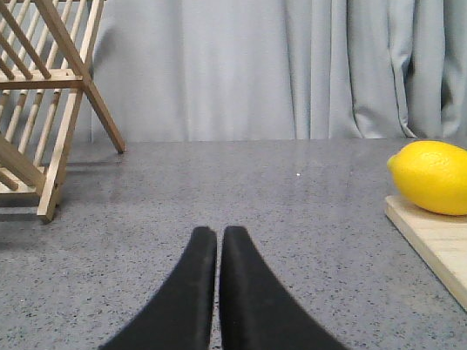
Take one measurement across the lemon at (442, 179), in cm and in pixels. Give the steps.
Real size ~ 6.2 cm
Edge pixels: (432, 211), (454, 145)
Apparent size = sqrt((454 - 432)**2 + (211 - 145)**2) = 70 px
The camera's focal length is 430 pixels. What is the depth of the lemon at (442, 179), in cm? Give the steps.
Depth = focal length * real size / apparent size = 430 * 6.2 / 70 = 38.1 cm
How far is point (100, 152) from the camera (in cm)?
72.9
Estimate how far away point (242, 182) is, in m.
0.560
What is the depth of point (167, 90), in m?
0.774
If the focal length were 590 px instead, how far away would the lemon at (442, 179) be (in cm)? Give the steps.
Depth = focal length * real size / apparent size = 590 * 6.2 / 70 = 52.3 cm
